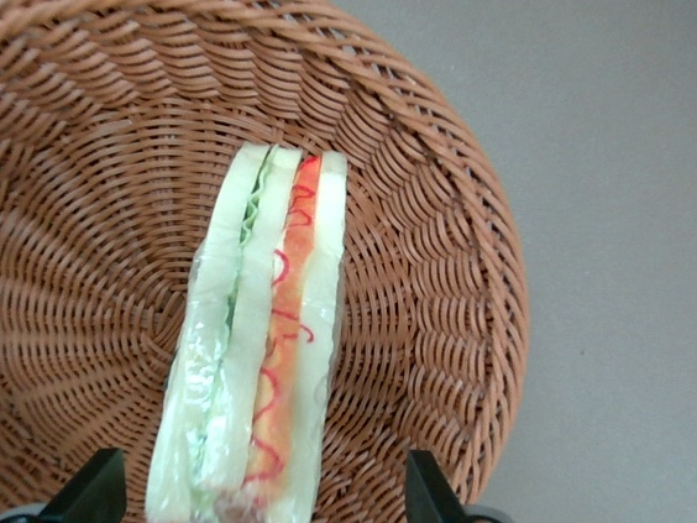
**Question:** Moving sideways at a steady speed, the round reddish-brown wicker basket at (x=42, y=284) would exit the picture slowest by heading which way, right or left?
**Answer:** right

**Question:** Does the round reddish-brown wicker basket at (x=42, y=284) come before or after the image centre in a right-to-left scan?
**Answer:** after

